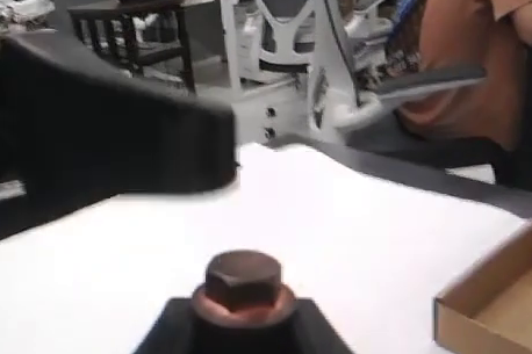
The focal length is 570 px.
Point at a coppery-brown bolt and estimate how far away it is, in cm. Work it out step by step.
Pixel: (244, 277)
Edge pixels: (205, 281), (281, 281)
Apparent size = 281 - 205 = 76 px
Physical size ≈ 1.5 cm
Distance from the camera = focal length × physical size / apparent size = 570 × 1.5 / 76 = 11.2 cm
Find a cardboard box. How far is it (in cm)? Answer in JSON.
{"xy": [527, 315], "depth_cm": 44.2}
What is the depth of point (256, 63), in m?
2.96
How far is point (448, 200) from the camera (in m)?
0.63
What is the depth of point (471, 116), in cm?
150.6
